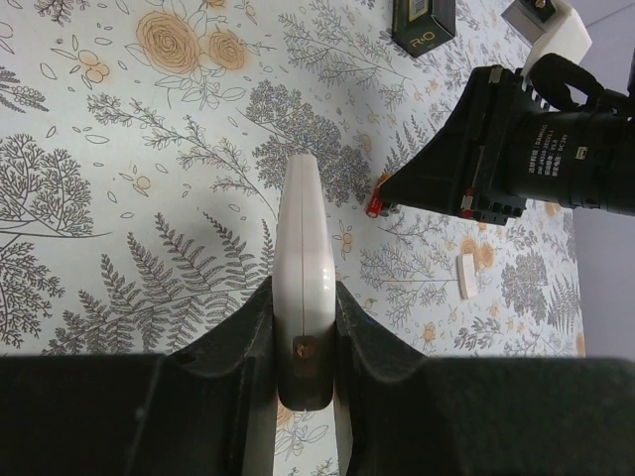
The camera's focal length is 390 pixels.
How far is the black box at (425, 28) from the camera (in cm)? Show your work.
Real size ~ 6.2 cm
Endpoints: (392, 28), (455, 28)
Size in pixels = 455 - 392 = 63 px
Distance = focal length * real size / size in pixels = 390 * 6.2 / 63 = 38.4 cm
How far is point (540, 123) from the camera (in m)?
0.23
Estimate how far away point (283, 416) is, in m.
0.26
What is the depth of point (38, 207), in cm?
18.7
